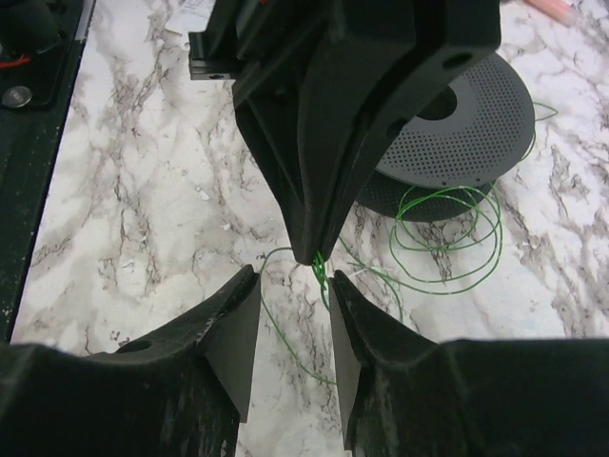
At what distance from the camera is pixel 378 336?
0.082 meters

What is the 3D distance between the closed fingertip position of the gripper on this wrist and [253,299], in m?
0.020

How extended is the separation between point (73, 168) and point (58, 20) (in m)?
0.218

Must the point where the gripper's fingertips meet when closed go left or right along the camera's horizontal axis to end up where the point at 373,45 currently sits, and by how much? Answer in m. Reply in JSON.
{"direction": "right", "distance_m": 0.021}

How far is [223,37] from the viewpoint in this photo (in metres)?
0.134

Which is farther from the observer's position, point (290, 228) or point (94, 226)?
point (94, 226)

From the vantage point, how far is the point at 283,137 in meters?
0.152

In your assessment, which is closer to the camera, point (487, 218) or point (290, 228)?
point (290, 228)

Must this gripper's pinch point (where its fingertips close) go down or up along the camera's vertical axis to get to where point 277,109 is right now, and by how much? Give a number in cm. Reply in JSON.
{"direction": "up", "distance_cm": 6.8}

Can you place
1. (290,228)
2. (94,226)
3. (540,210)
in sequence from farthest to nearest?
(540,210) → (94,226) → (290,228)

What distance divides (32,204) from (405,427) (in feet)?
1.385

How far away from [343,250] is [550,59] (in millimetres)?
387

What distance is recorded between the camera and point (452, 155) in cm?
32.2

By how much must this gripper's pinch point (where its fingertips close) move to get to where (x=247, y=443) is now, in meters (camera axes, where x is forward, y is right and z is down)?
(0.134, -0.040, 0.143)

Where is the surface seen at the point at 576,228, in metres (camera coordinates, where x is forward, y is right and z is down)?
(0.373, 0.272, -0.003)

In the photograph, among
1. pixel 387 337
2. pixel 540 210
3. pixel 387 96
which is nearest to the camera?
pixel 387 337

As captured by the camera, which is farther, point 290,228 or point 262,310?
point 262,310

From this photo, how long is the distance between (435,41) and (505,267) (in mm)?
315

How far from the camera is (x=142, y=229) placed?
352mm

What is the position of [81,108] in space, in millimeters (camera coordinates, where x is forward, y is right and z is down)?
(408, -250, -136)

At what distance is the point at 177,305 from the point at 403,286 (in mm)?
203

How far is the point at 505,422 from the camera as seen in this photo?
29 mm

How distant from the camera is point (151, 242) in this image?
1.140ft

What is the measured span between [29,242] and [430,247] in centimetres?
37.7

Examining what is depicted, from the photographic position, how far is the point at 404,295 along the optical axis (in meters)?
0.337

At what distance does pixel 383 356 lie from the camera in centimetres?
6.8

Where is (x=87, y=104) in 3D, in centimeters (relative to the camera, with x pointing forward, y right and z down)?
(41.1, -24.6, -14.1)
